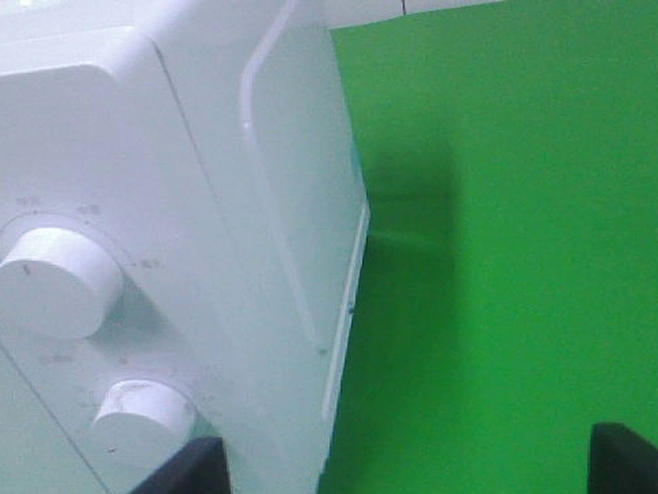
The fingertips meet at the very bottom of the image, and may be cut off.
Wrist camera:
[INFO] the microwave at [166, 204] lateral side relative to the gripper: Left
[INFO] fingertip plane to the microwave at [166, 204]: 4.3 in
